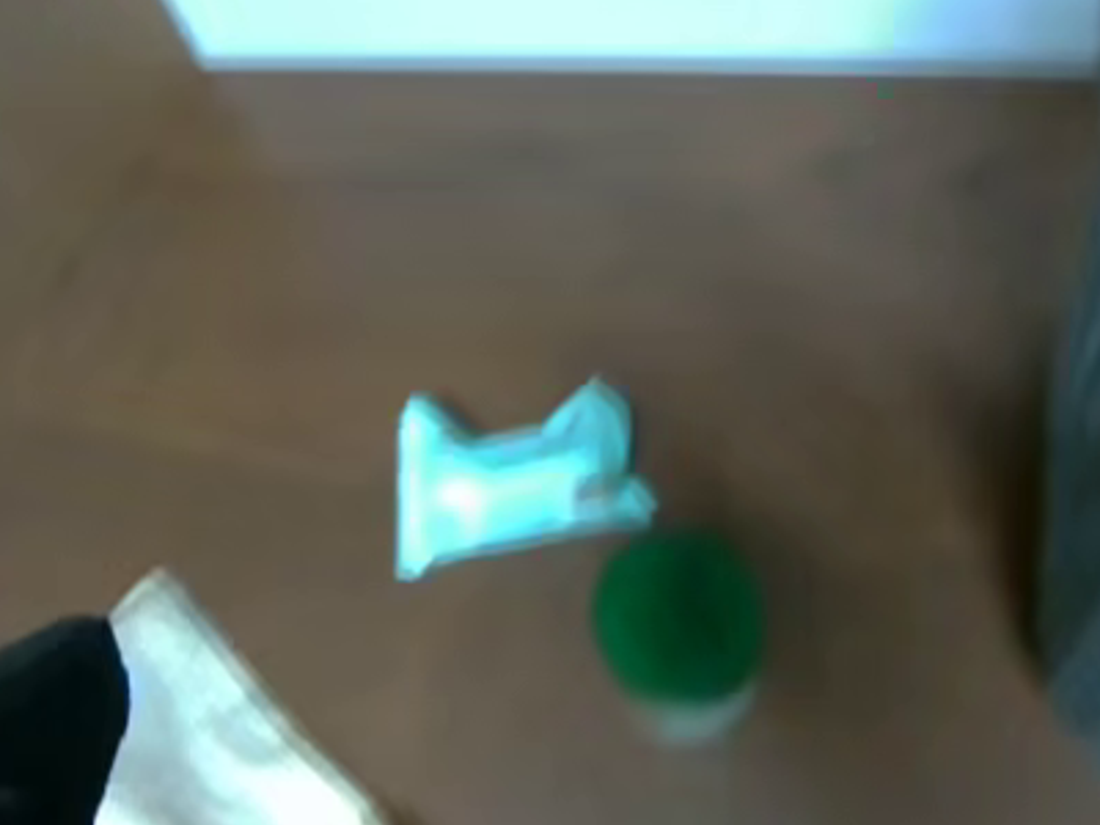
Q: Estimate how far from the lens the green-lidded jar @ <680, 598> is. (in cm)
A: 34.9cm
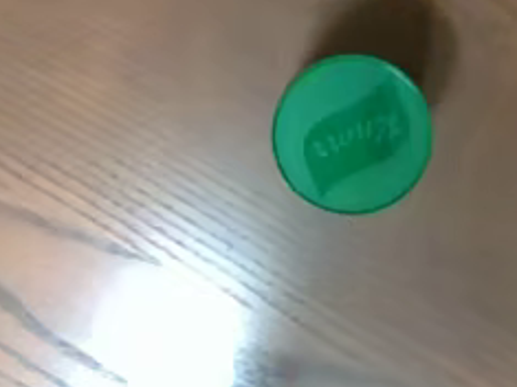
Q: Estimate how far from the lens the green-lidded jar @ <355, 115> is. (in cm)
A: 29.3cm
